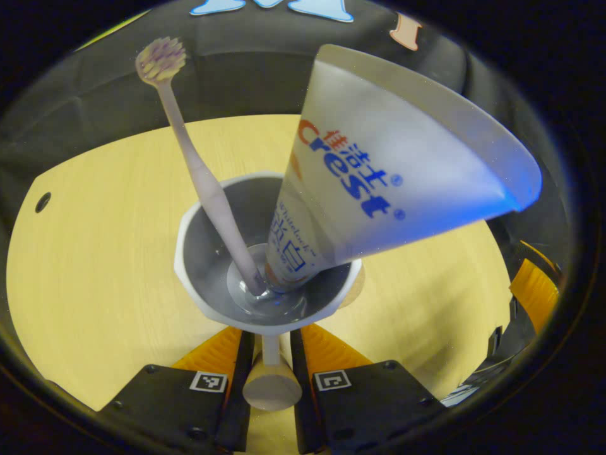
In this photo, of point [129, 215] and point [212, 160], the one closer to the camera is point [129, 215].
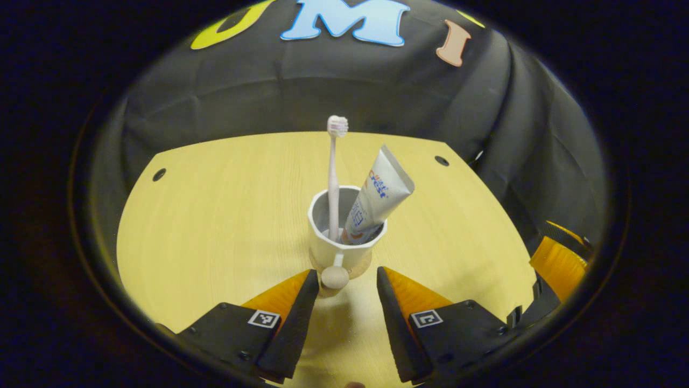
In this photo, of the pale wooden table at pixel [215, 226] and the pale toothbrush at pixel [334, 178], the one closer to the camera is the pale toothbrush.
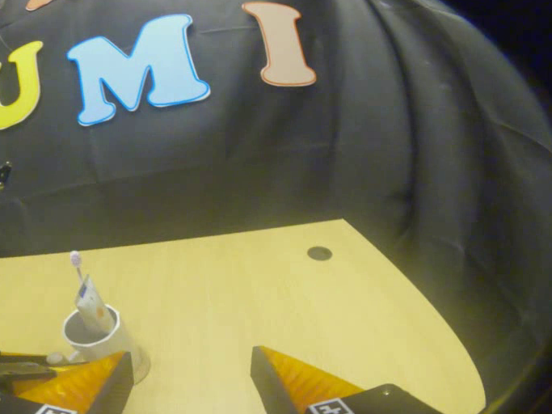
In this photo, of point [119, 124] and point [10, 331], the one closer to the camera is point [10, 331].
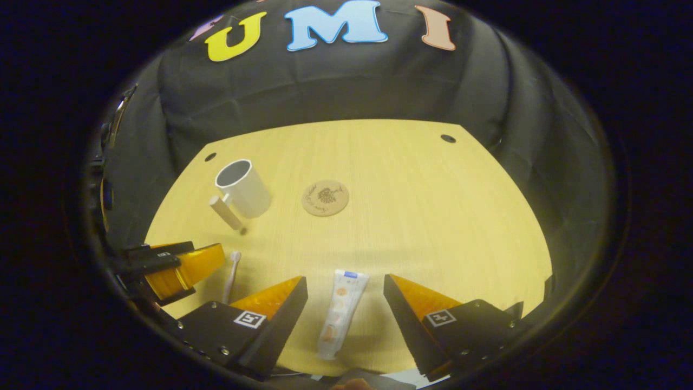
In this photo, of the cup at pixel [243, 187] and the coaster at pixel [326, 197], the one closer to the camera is the cup.
